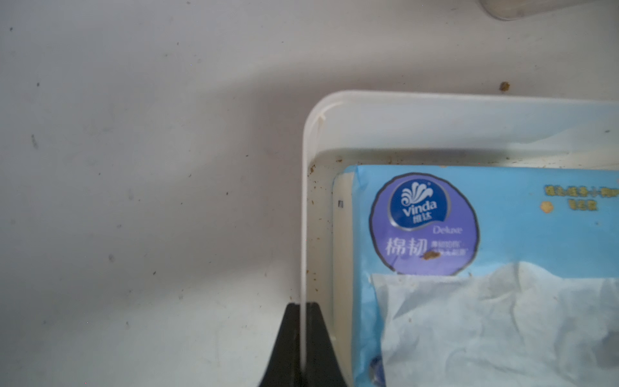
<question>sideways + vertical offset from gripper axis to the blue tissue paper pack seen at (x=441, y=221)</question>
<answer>Move 6.3 cm to the right and 3.0 cm up.</answer>
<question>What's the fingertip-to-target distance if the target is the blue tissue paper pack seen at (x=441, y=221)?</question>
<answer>I estimate 7.3 cm.</answer>
